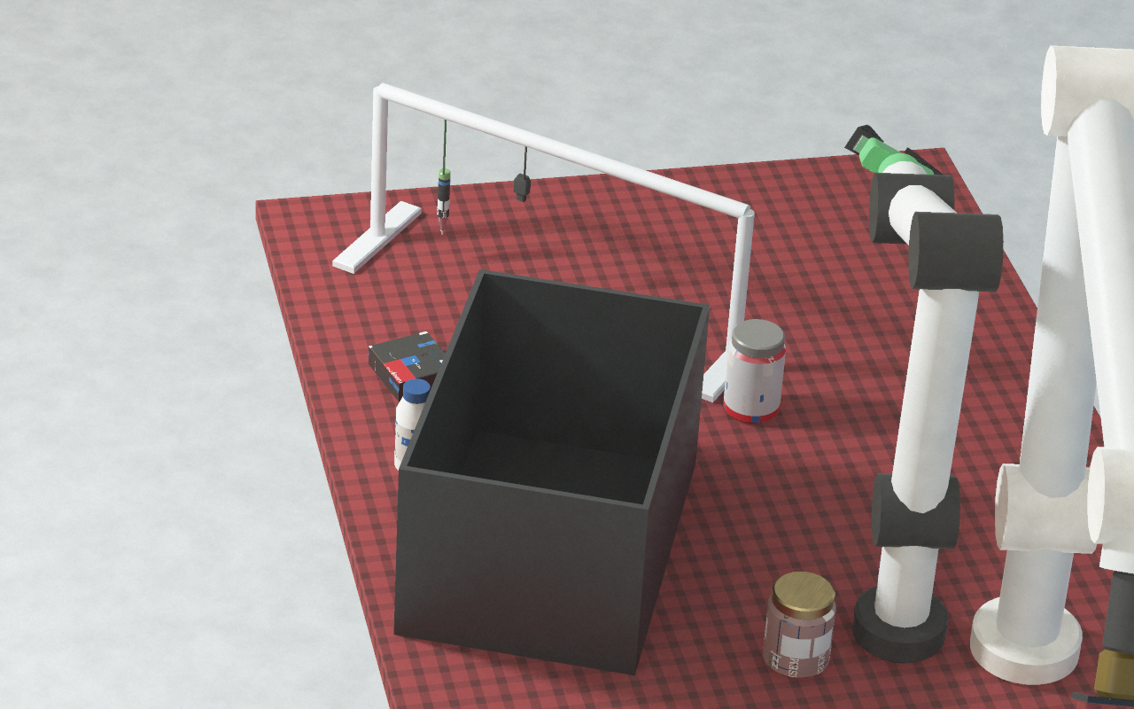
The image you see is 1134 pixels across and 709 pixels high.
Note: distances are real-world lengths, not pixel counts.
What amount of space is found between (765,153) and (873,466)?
88.98 inches

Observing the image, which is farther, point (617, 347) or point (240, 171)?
point (240, 171)

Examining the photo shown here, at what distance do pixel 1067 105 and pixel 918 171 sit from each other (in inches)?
16.86

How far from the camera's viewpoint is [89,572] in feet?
16.861

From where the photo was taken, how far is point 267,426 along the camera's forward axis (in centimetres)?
545.5

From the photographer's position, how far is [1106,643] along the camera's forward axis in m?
3.211

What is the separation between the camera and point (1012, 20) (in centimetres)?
662.8

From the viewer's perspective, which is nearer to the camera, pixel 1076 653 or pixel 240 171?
pixel 1076 653

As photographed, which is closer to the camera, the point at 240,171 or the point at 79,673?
the point at 79,673

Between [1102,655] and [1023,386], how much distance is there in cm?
94.7

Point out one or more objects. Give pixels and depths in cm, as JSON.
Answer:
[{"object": "marker", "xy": [443, 198], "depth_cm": 422.2}]

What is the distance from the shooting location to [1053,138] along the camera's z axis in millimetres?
6284

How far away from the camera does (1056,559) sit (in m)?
3.615

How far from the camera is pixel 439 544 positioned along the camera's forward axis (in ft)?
11.864

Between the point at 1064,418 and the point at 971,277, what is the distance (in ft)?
0.737

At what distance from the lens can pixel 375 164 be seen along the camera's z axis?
423.8 centimetres

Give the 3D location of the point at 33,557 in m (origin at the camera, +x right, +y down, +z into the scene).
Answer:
(-0.788, 0.300, 5.161)

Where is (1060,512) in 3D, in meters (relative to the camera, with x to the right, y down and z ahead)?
(0.504, 0.162, 3.573)
